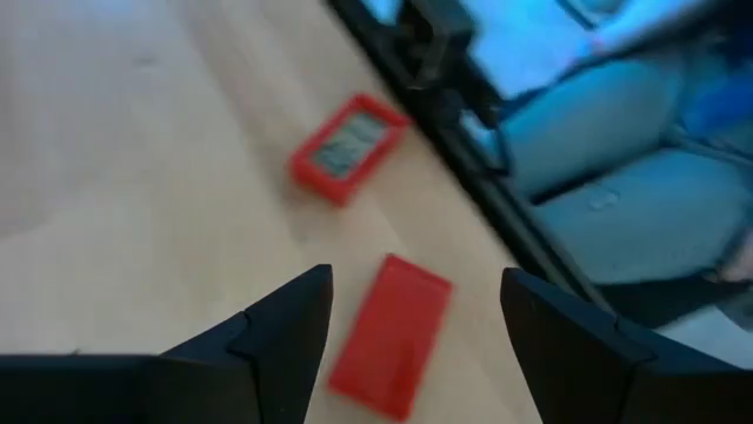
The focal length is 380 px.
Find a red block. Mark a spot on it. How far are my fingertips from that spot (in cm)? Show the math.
Where the fingertips would meet: at (415, 282), depth ≈ 11.0 cm
Red block: at (380, 365), depth ≈ 15.1 cm
Ahead = object depth − fingertip depth = 15.1 − 11.0 = 4.1 cm
Right of the fingertips ≈ -1.0 cm
Down from the fingertips ≈ 4.0 cm
Distance = √(ahead² + right² + down²) = √(4.1² + (-1.0)² + 4.0²) = 5.8 cm
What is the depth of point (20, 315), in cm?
15.2
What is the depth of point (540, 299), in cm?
8.4
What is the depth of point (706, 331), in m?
0.20
